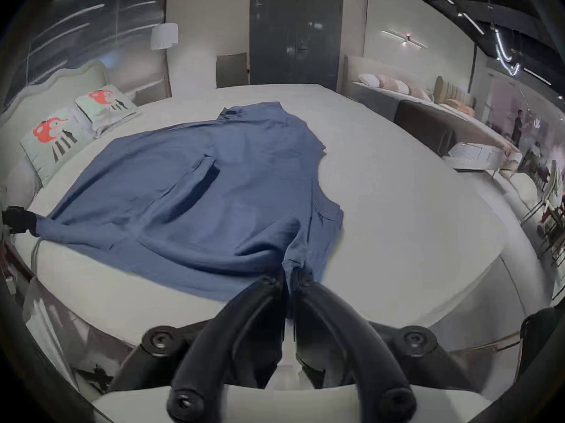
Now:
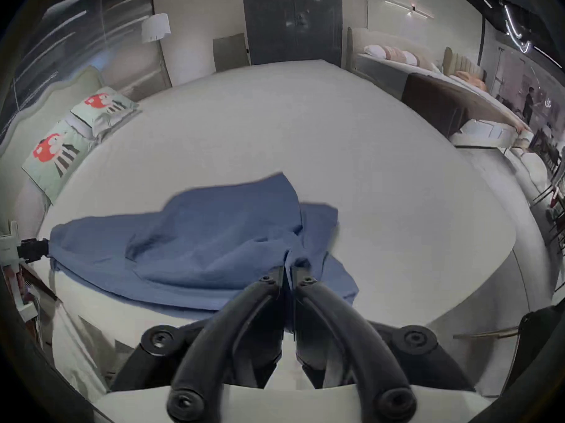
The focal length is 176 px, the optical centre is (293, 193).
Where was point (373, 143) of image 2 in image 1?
[362, 151]
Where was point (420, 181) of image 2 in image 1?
[407, 183]
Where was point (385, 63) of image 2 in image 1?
[377, 91]
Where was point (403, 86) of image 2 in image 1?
[394, 112]
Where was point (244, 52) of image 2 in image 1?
[245, 72]
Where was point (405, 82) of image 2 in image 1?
[396, 108]
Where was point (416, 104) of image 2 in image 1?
[407, 129]
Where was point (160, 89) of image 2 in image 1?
[161, 98]
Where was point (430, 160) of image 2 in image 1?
[417, 168]
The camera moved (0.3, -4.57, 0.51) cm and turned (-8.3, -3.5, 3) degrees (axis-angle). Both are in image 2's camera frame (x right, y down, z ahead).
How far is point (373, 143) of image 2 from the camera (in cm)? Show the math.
In image 1: (362, 151)
Lens distortion: too large to triangulate
Depth by eye ≈ 30.4 cm
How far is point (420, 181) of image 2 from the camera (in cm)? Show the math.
In image 1: (407, 183)
Lens distortion: too large to triangulate
Depth by eye ≈ 24.0 cm
